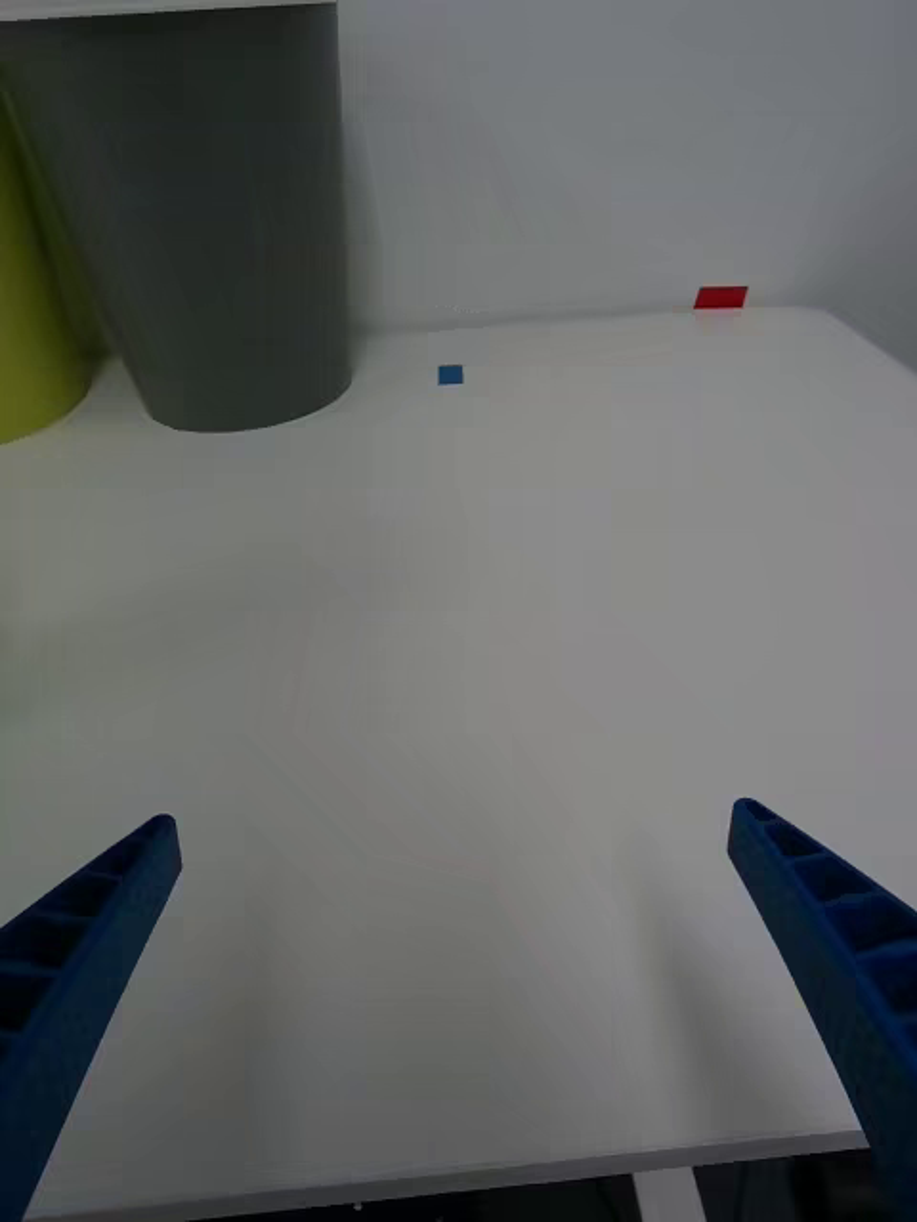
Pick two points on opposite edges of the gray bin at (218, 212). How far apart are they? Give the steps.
Physical size ≈ 16.9 cm
Edges: (64, 224), (344, 212)
Size in pixels = √((344 − 64)² + (224 − 212)²) = 280 px
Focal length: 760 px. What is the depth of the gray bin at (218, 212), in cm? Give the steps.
Distance from the camera = focal length × physical size / size in pixels = 760 × 16.9 / 280 = 45.9 cm
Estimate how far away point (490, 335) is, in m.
0.637
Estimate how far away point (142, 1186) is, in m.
0.181
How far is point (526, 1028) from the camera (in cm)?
20.5
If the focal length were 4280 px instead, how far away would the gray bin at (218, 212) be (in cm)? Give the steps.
Distance from the camera = focal length × physical size / size in pixels = 4280 × 16.9 / 280 = 258.3 cm
